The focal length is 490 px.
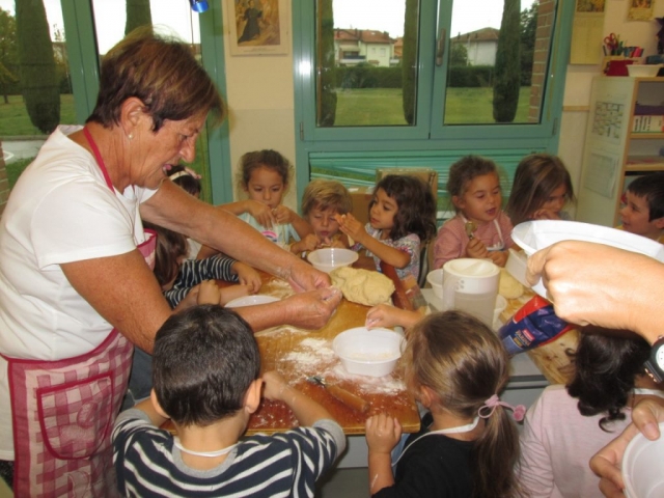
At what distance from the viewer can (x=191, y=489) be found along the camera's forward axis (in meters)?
0.98

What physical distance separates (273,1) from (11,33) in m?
2.01

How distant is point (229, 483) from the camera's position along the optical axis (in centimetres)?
100

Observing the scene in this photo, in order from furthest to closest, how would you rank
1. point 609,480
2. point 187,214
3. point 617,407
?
1. point 187,214
2. point 617,407
3. point 609,480

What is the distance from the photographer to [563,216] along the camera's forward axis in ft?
9.73

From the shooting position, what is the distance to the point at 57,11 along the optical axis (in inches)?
151

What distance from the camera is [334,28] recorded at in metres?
3.98

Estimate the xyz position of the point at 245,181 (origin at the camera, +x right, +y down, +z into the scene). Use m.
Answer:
(-0.55, -0.43, 3.14)

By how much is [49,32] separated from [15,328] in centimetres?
354

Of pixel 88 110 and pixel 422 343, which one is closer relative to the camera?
pixel 422 343

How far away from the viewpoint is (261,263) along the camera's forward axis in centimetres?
183

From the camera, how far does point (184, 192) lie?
173 cm

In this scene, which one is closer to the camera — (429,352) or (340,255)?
(429,352)

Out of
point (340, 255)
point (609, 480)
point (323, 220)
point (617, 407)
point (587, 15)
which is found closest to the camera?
point (609, 480)

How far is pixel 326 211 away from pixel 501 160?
2.01 metres

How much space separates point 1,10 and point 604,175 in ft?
15.8

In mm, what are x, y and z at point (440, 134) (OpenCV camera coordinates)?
(912, -964, 4160)

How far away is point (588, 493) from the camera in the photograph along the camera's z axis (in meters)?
1.36

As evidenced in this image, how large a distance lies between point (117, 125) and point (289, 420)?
874 mm

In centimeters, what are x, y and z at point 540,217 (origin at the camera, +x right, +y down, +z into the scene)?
(118, -18, 281)

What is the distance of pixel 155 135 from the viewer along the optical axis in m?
1.21

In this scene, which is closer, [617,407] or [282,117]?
[617,407]

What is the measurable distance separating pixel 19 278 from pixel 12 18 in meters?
3.56
